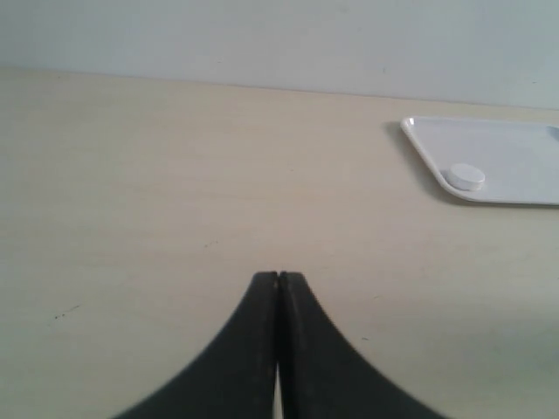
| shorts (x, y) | not in view |
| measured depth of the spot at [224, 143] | 52.6 centimeters |
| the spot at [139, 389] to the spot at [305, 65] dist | 51.2 centimeters |
